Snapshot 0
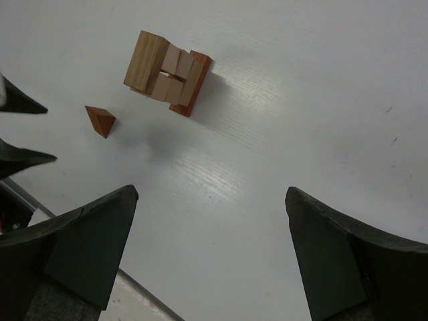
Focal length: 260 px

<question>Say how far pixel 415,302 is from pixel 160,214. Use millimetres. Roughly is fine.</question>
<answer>Approx. 388 mm</answer>
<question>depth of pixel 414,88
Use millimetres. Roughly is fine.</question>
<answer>Approx. 291 mm</answer>
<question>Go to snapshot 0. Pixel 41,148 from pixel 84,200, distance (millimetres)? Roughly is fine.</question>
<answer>Approx. 142 mm</answer>
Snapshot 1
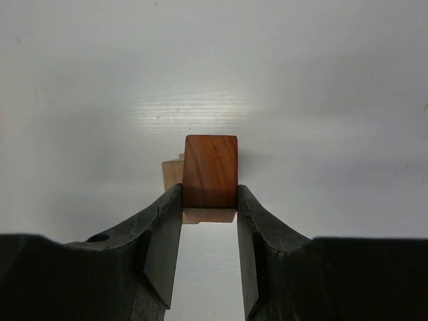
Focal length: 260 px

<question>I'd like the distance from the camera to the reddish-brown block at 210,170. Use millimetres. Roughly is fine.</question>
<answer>Approx. 144 mm</answer>
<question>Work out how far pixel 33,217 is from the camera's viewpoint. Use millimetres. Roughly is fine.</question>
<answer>Approx. 445 mm</answer>
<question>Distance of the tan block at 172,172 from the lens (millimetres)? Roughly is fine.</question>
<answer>Approx. 241 mm</answer>
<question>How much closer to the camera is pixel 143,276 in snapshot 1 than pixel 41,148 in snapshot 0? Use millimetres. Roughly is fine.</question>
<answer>429 mm</answer>
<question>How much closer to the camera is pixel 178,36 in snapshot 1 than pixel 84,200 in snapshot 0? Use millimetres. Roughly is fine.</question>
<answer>125 mm</answer>
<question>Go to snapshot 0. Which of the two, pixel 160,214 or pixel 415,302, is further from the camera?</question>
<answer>Pixel 160,214</answer>
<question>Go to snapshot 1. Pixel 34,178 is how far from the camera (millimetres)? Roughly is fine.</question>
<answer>Approx. 433 mm</answer>
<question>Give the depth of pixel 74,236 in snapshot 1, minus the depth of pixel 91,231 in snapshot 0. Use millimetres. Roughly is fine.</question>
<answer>330 mm</answer>
